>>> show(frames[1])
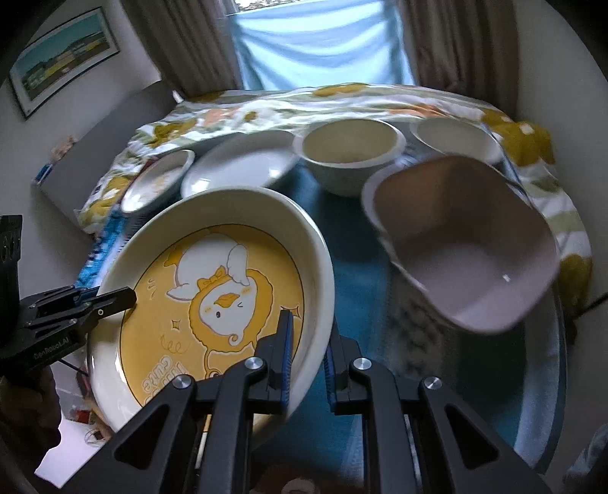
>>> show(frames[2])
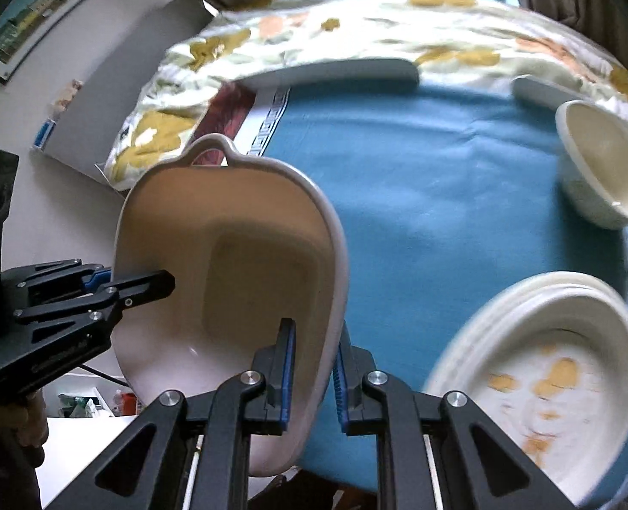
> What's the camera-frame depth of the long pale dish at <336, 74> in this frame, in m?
0.261
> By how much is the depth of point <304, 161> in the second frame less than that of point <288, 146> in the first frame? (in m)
0.057
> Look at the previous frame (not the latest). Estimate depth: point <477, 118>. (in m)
0.584
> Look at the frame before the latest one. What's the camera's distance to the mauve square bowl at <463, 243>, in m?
0.184
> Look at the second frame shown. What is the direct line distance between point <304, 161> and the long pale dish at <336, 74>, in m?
0.132
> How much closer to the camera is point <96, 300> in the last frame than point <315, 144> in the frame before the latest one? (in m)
0.144
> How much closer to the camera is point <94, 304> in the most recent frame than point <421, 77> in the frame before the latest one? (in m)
0.756
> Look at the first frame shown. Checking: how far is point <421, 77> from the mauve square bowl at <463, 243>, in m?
1.273
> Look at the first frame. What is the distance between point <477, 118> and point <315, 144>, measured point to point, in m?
0.846
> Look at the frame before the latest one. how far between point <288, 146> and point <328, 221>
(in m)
0.144
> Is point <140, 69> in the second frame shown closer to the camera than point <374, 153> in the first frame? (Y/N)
N
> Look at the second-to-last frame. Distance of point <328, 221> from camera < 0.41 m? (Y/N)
Y
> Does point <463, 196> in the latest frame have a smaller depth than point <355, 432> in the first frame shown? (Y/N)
N
